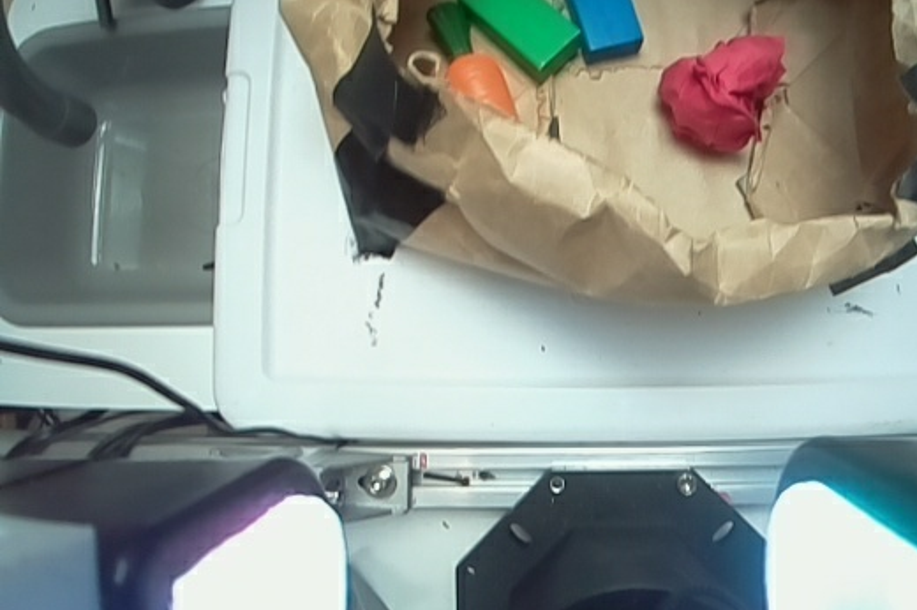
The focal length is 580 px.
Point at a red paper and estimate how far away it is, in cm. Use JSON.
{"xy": [722, 92], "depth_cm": 26.3}
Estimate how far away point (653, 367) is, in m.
0.290
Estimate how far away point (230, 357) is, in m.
0.294
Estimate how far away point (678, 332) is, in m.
0.291
